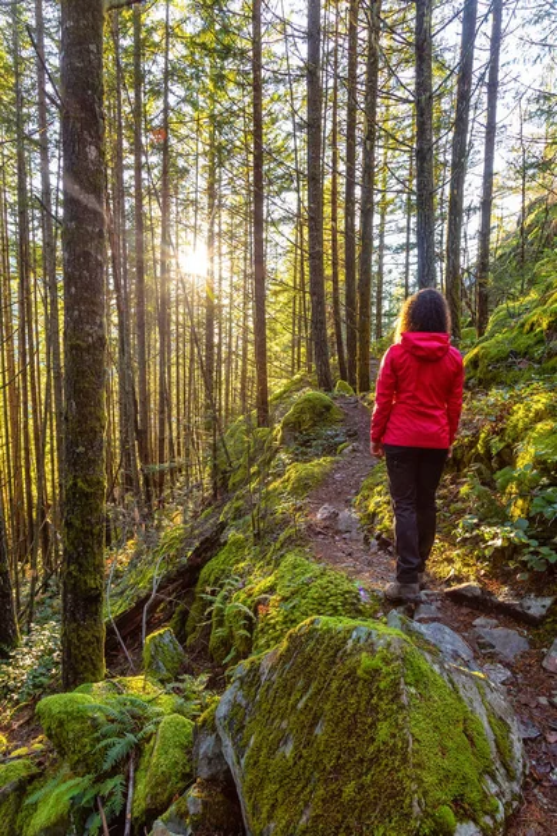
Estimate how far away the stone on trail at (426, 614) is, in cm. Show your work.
Opposite edges: (413, 615), (442, 615)
Actual size: about 19.2 cm
Apparent size = 442 - 413 = 29 px
Focal length: about 460 px
Depth = focal length * actual size / apparent size = 460 * 19.2 / 29 = 304.6 cm
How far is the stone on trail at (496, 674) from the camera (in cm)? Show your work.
Opposite edges: (485, 664), (509, 681)
Actual size: about 16.3 cm
Apparent size = sqrt((509 - 485)^2 + (681 - 664)^2) = 29 px
Depth = focal length * actual size / apparent size = 460 * 16.3 / 29 = 258.6 cm
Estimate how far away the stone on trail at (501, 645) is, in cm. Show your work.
Opposite edges: (474, 628), (520, 656)
Actual size: about 32.0 cm
Apparent size = sqrt((520 - 474)^2 + (656 - 628)^2) = 54 px
Depth = focal length * actual size / apparent size = 460 * 32.0 / 54 = 272.6 cm
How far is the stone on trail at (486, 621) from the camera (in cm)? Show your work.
Opposite edges: (472, 621), (498, 625)
Actual size: about 17.1 cm
Apparent size = sqrt((498 - 472)^2 + (625 - 621)^2) = 26 px
Depth = focal length * actual size / apparent size = 460 * 17.1 / 26 = 302.5 cm
